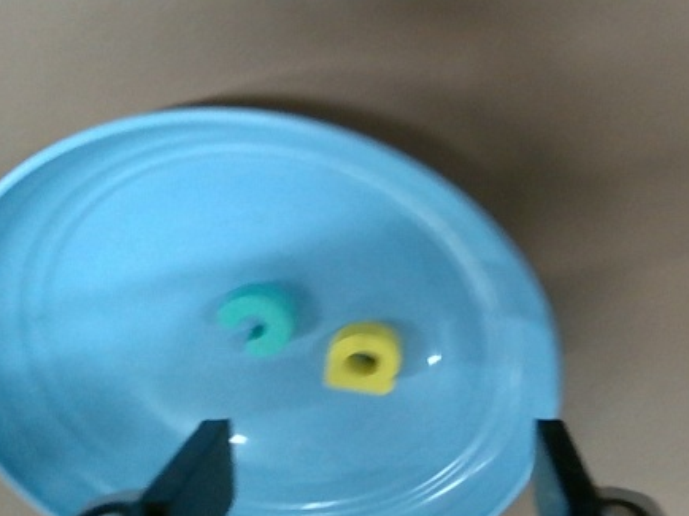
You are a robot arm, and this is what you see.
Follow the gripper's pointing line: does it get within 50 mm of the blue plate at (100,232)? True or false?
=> false
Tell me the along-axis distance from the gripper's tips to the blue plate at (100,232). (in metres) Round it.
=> 0.03
